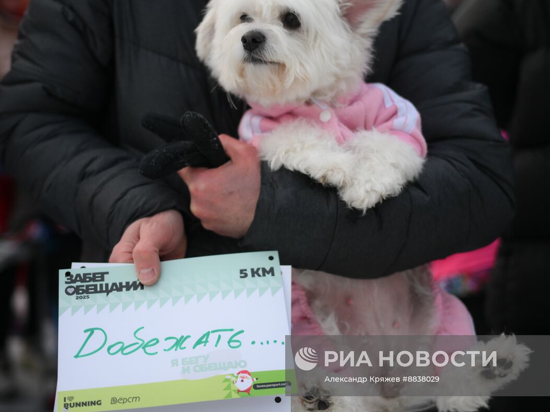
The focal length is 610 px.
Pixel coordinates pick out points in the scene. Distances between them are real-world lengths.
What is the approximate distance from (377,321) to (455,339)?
169 millimetres

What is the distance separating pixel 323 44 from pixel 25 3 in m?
2.56

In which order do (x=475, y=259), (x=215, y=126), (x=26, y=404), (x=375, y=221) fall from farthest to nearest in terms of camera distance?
1. (x=26, y=404)
2. (x=475, y=259)
3. (x=215, y=126)
4. (x=375, y=221)

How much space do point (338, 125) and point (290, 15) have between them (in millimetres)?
267

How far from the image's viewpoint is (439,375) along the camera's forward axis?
1252 millimetres

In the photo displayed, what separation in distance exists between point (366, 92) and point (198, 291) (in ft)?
1.99

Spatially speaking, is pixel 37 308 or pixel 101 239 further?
pixel 37 308

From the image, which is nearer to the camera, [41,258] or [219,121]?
[219,121]

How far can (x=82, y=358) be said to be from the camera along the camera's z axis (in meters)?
0.98

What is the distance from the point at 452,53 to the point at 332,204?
1.60 ft

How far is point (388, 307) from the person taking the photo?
135 cm

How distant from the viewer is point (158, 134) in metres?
1.09

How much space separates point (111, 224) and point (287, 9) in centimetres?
61

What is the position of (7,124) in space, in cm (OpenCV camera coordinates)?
(-54, -17, 124)

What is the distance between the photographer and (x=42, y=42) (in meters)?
1.20

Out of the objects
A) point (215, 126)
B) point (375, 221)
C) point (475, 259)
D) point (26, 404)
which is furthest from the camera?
point (26, 404)

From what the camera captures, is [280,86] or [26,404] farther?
[26,404]

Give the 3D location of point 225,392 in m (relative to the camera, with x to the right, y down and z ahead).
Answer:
(-0.08, 0.30, 0.98)

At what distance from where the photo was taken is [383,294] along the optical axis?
1344 millimetres

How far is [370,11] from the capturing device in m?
1.29

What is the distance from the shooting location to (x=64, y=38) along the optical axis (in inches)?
46.8

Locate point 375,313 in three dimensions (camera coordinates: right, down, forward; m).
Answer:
(0.22, 0.24, 1.34)

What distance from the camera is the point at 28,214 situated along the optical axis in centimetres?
321
